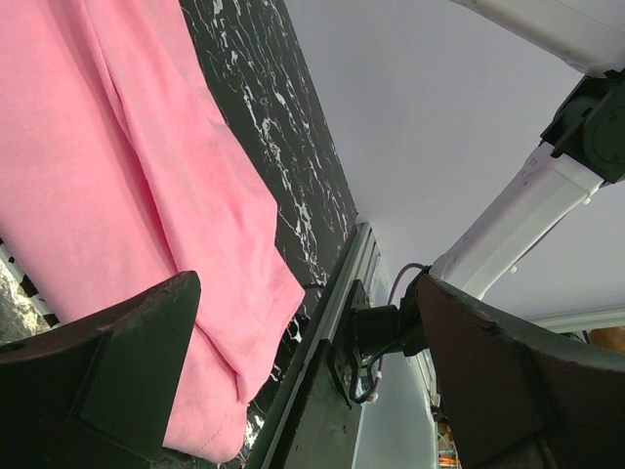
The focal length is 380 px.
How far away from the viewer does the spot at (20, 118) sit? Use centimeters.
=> Approximately 17.1cm
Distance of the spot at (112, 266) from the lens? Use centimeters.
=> Approximately 19.8cm
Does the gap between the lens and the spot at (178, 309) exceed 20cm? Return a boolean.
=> False
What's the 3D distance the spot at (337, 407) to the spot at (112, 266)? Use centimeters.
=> Approximately 31.5cm
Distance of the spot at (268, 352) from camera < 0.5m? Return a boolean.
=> True
